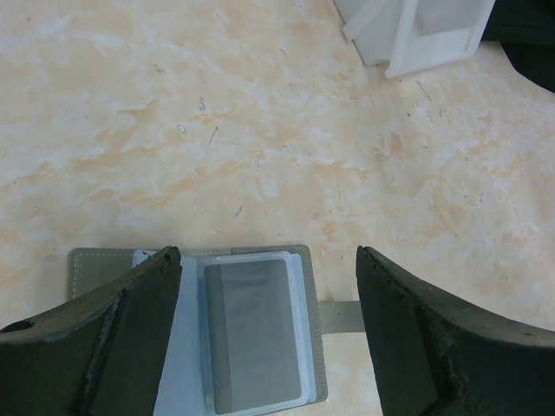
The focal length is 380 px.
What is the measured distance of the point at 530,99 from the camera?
1.465 ft

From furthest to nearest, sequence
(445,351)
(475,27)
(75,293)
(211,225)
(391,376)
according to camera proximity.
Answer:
(475,27), (211,225), (75,293), (391,376), (445,351)

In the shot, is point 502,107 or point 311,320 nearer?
point 311,320

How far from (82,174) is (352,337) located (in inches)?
8.32

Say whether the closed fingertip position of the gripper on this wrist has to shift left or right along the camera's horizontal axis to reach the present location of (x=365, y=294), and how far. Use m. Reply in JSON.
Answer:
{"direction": "right", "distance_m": 0.036}

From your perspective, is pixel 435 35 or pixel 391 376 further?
pixel 435 35

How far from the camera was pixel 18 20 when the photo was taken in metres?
0.23

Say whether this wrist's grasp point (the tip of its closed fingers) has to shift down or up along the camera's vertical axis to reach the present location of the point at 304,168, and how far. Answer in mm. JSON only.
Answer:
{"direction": "up", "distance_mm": 50}

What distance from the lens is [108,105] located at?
23.9cm

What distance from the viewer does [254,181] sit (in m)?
0.27

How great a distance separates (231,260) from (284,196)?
0.07 m

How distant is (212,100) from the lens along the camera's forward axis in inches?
10.68

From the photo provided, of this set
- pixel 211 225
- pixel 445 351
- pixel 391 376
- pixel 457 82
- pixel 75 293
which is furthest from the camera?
pixel 457 82

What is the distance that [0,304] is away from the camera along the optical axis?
19.0 cm

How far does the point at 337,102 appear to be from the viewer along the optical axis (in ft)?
1.05

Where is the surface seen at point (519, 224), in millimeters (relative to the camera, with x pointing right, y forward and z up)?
(242, 380, -17)

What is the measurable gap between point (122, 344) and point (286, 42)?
28.7 centimetres

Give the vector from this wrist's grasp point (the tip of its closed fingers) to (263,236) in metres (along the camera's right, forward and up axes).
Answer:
(-0.006, 0.112, 0.000)

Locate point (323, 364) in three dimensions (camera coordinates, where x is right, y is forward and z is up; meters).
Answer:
(0.031, 0.253, -0.106)

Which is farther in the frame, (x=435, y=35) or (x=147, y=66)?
(x=435, y=35)

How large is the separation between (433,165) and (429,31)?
116 millimetres

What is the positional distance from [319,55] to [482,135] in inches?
7.75

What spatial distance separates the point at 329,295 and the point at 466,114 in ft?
0.83

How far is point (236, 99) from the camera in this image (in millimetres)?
280

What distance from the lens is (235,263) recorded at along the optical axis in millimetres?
234

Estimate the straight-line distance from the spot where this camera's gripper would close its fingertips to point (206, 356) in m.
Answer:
0.10

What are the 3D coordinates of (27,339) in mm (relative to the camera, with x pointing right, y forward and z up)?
(-40, 58, -21)
